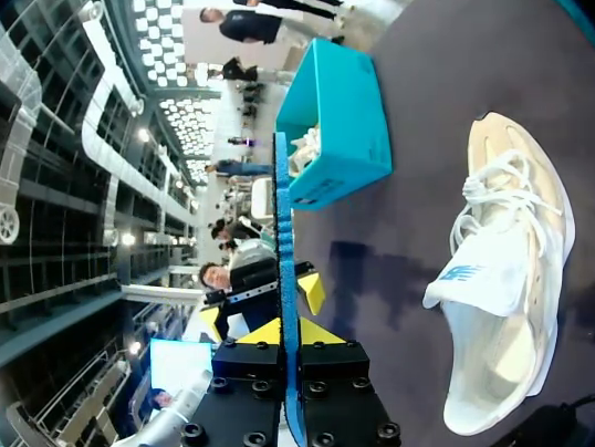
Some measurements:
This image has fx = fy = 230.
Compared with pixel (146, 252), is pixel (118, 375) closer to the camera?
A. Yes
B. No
A
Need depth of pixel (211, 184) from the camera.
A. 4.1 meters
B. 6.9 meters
B
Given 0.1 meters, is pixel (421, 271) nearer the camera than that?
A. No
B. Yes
A
